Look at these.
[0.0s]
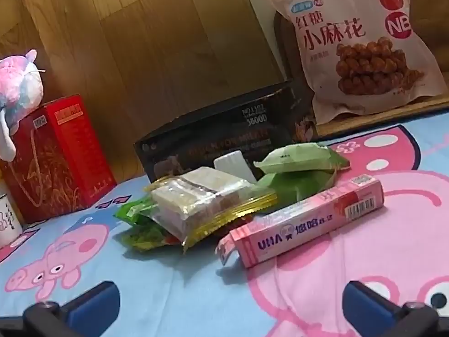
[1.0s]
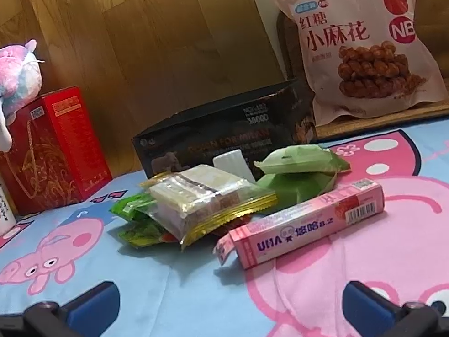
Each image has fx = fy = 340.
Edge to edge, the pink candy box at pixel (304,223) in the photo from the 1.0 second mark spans 28 millimetres.
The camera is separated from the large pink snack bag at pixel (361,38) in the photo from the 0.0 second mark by 417 millimetres.
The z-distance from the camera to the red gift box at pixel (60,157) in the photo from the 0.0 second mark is 526 millimetres.
